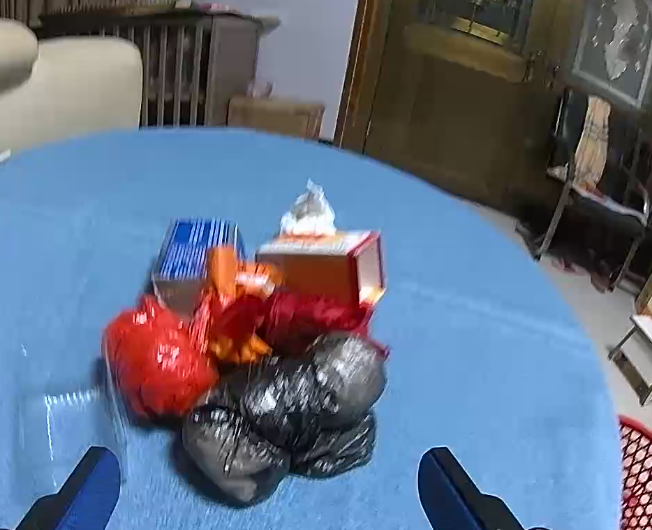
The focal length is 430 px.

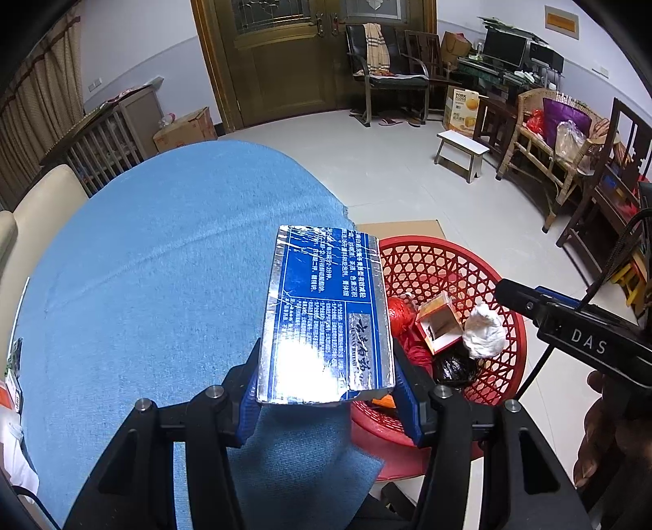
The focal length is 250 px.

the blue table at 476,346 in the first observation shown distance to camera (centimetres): 33.9
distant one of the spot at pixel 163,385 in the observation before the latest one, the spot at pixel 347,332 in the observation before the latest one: spot at pixel 347,332 in the observation before the latest one
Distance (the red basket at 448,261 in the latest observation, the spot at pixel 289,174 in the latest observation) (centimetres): 24.4
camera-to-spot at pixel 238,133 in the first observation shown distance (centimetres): 74.3
